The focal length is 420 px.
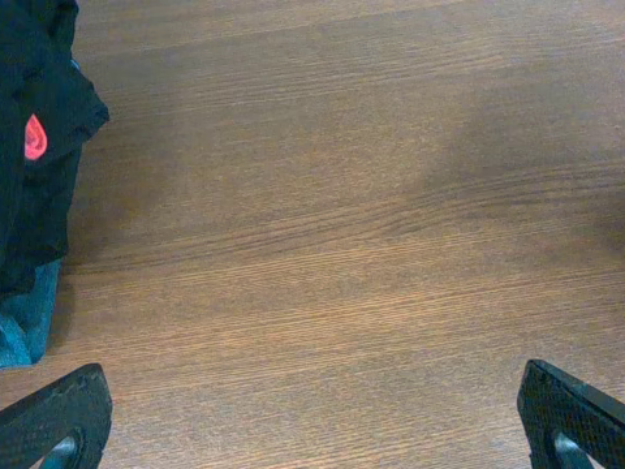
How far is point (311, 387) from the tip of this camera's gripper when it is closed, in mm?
246

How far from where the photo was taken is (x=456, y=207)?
380 millimetres

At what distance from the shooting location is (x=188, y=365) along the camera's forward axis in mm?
338

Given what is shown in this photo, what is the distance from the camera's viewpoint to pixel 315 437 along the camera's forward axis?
1.022 ft

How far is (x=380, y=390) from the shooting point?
32.2 cm

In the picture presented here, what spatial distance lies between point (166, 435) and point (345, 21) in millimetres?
455

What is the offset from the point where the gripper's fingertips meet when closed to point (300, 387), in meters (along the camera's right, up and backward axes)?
(-0.010, -0.084, -0.231)

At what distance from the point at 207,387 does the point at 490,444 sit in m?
0.215

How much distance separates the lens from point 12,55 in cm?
30.9

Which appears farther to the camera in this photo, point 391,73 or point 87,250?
point 391,73

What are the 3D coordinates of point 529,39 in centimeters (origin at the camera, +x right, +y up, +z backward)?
(23.7, 21.3, -45.6)

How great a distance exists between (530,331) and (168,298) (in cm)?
29.8

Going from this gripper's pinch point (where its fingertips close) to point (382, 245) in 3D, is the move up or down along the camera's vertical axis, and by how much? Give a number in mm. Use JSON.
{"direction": "up", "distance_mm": 24}

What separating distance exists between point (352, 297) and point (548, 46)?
354 mm

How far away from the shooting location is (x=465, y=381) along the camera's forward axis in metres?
0.321

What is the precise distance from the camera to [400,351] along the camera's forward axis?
33.3cm

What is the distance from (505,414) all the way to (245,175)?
0.298 metres

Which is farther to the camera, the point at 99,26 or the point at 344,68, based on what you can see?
the point at 99,26

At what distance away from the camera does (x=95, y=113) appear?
368 mm

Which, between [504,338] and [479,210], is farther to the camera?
[479,210]

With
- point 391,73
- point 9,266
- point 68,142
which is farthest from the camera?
point 391,73

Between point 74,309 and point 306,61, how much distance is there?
13.22 inches

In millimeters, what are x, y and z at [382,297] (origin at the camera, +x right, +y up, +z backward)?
(58, -52, -351)

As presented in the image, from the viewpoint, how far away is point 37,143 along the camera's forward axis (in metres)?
0.331

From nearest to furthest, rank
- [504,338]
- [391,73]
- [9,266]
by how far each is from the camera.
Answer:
[9,266] → [504,338] → [391,73]

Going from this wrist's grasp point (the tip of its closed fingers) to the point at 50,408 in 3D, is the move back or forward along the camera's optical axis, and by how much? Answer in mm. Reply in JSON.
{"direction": "back", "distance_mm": 20}

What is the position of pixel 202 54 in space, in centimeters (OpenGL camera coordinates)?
(-12.4, 20.3, -47.6)
